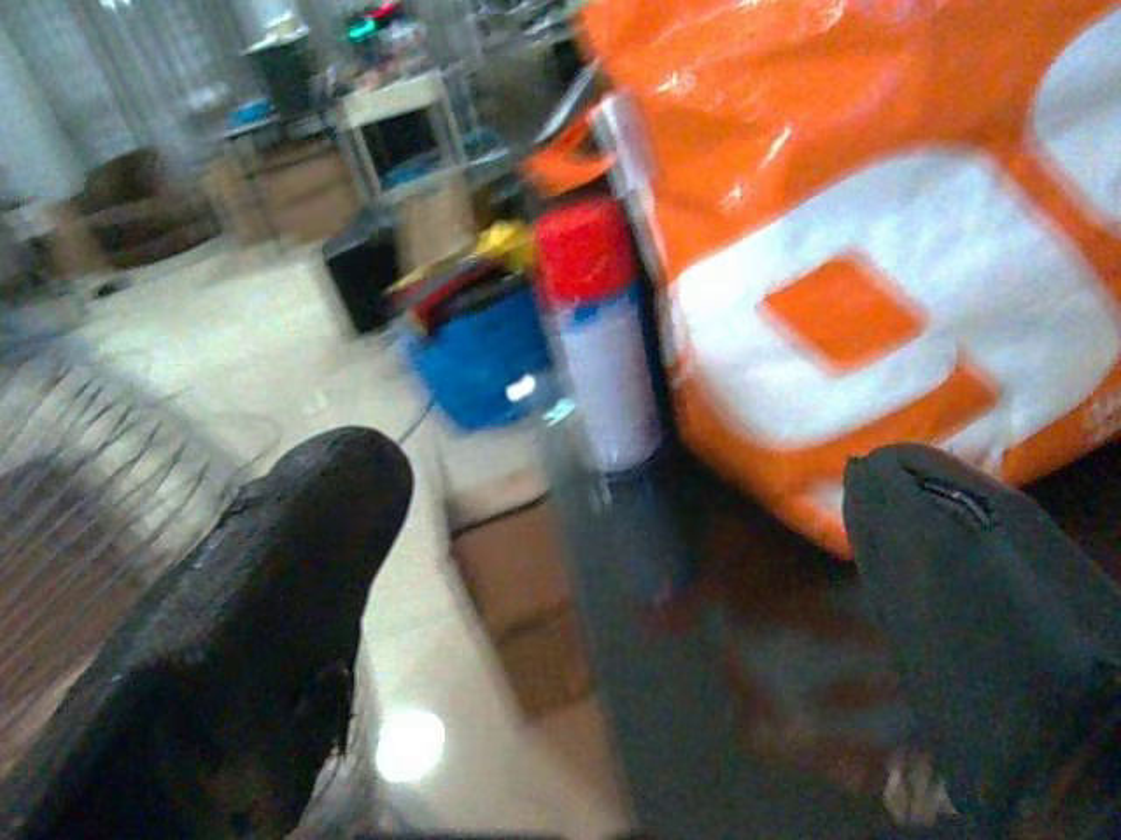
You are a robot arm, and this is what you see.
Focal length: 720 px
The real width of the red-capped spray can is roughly 57 mm.
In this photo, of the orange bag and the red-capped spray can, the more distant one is the red-capped spray can.
